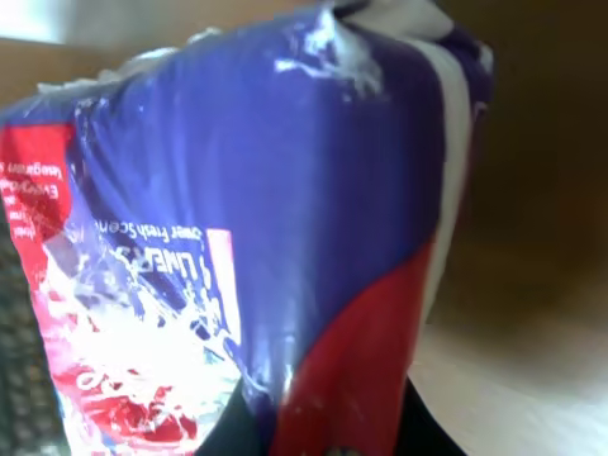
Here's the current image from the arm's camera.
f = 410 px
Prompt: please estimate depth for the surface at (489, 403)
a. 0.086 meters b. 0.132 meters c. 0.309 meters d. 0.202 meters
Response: b. 0.132 meters

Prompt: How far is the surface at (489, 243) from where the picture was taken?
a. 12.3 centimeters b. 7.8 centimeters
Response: a. 12.3 centimeters

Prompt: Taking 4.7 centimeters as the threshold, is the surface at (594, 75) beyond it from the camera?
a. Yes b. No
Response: a. Yes

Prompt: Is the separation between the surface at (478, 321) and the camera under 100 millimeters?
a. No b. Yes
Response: a. No

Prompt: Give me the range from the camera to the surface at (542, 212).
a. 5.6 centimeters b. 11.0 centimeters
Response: b. 11.0 centimeters

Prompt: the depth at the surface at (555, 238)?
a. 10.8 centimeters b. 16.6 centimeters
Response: a. 10.8 centimeters

